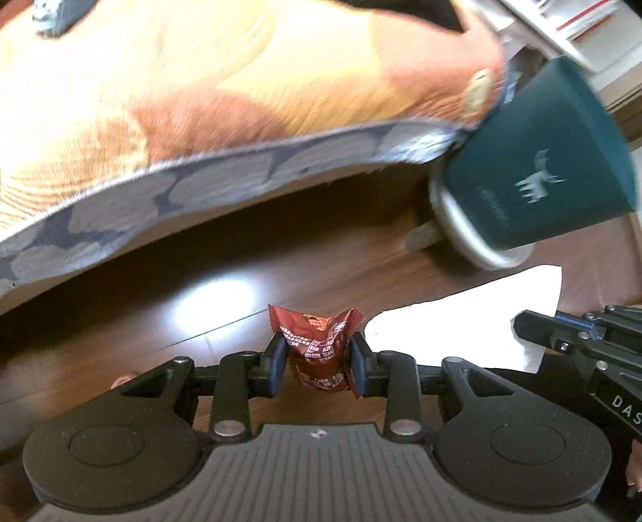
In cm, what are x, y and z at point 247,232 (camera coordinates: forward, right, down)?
(53.5, -13.0, -5.8)

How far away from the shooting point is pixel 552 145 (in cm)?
27.1

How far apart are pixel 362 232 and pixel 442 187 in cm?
17.9

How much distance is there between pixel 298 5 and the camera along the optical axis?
7.59 inches

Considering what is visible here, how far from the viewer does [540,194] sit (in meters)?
0.337

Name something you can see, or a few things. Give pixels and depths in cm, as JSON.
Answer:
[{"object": "wooden floor", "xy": [120, 321], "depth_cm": 45.4}]

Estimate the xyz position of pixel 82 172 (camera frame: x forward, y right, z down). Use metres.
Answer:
(0.146, -0.156, -0.060)

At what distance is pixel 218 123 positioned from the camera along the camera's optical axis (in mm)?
179

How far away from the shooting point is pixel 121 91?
5.70 inches

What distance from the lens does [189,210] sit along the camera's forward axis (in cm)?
25.0

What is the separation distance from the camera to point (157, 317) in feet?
1.554

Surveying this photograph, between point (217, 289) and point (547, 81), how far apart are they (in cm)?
59.3

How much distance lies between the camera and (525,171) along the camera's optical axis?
336mm

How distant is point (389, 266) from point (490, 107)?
0.360 metres

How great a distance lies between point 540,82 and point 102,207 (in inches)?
18.61

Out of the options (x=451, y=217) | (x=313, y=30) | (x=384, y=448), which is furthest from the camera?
(x=451, y=217)

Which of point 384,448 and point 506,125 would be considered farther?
point 506,125

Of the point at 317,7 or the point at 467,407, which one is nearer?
the point at 467,407
